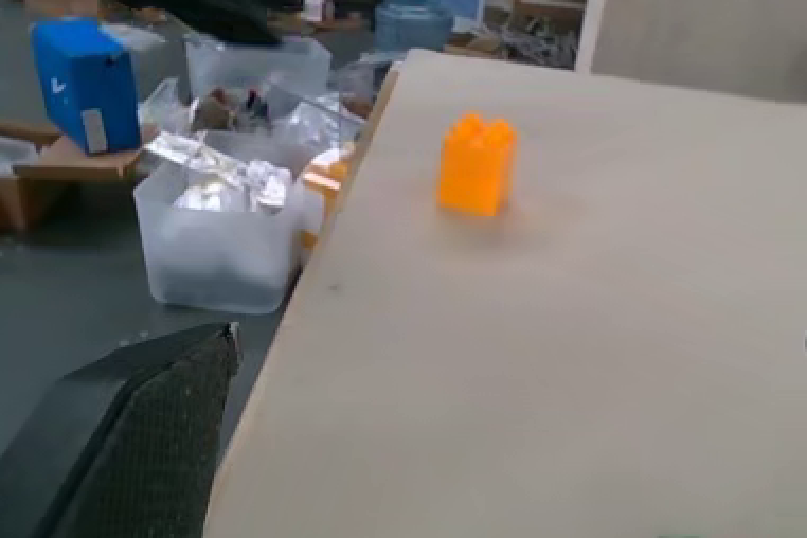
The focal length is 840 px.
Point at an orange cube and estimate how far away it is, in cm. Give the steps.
Pixel: (473, 174)
Endpoints: (471, 212), (482, 119)
Apparent size = √((482 − 471)² + (212 − 119)²) = 94 px
Physical size ≈ 4.7 cm
Depth = focal length × physical size / apparent size = 840 × 4.7 / 94 = 42.0 cm
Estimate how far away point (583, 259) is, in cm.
40.9
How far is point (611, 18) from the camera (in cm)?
111.7
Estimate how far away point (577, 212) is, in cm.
45.1
